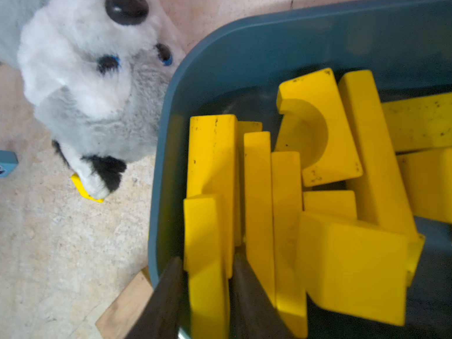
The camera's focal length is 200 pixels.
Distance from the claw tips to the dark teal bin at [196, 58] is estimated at 10.7 centimetres.
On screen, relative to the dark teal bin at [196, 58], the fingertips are lower.
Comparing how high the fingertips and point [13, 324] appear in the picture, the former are higher.
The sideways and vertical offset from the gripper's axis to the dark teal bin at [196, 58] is 0.6 centimetres left and 8.7 centimetres up.
